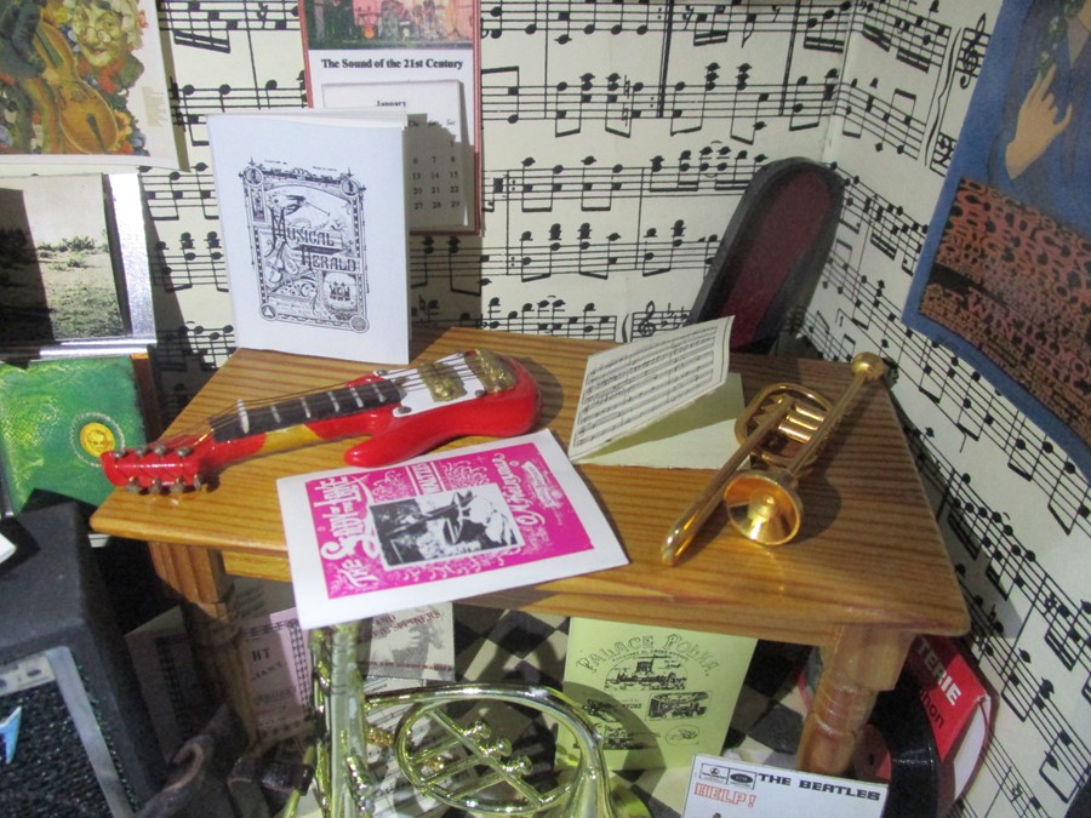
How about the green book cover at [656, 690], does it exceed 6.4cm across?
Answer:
No.
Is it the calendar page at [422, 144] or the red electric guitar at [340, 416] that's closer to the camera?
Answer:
The red electric guitar.
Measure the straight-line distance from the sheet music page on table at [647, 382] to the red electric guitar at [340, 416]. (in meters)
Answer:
0.055m.
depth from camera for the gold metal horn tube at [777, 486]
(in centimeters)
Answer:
20.4cm.
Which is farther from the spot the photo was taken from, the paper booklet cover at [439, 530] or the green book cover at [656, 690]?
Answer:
The green book cover.
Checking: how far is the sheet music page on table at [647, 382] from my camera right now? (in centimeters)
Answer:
22.7cm.
